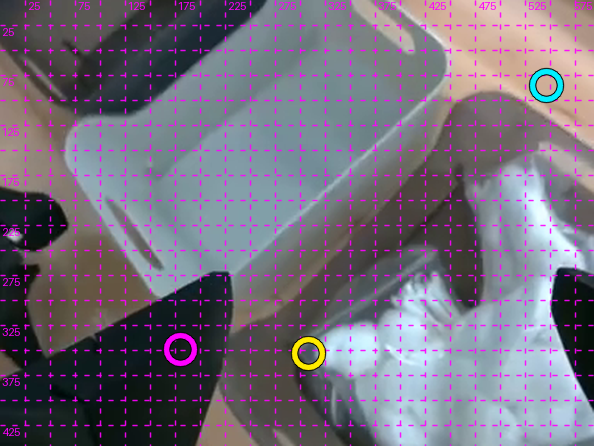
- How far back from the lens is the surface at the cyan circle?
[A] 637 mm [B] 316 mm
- [B] 316 mm
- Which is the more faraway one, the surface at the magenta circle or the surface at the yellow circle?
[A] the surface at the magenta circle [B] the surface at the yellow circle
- [B] the surface at the yellow circle
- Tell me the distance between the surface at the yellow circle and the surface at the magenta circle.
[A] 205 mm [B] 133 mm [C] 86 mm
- [A] 205 mm
